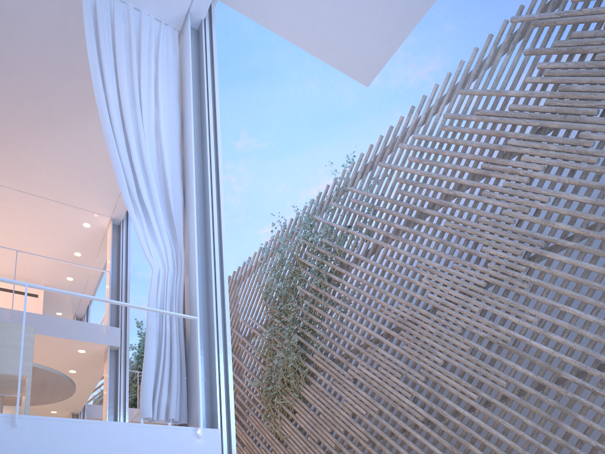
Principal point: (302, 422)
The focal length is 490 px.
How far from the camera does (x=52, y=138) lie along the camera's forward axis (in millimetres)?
3322

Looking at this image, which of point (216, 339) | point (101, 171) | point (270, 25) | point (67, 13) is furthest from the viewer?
point (101, 171)

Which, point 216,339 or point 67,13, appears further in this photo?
point 67,13

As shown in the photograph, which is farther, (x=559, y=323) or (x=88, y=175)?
(x=88, y=175)

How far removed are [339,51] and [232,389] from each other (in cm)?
251

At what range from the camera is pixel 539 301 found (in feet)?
9.20

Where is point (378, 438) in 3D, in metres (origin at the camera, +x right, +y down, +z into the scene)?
(0.58, 0.12, 3.73)

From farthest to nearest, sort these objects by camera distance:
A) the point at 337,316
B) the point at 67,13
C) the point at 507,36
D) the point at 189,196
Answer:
1. the point at 337,316
2. the point at 507,36
3. the point at 67,13
4. the point at 189,196

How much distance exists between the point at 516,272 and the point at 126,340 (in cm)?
288

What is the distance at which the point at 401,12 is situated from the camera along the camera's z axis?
2937 mm

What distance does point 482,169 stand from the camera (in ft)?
10.7

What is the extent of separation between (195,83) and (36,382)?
1.80 metres

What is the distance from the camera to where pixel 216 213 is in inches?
93.2

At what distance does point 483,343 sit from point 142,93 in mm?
3302

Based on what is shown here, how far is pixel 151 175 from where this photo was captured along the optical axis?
2.33m

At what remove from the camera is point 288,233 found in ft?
16.2

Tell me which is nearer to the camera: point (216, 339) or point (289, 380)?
point (216, 339)

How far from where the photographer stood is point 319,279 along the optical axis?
4.35 meters

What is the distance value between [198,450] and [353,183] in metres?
3.43

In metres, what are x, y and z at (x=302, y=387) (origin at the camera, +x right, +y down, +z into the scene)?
(0.00, -0.32, 4.42)

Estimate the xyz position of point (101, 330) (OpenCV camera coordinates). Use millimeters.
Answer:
(-1576, -724, 3808)

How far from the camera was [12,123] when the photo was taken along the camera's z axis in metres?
3.19

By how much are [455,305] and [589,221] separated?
33.7 inches
